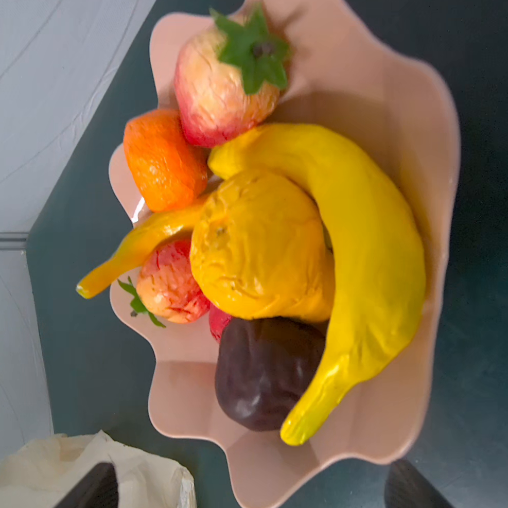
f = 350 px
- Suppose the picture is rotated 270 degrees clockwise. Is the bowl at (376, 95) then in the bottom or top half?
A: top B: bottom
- A: top
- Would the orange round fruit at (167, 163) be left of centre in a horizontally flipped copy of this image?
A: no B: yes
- A: no
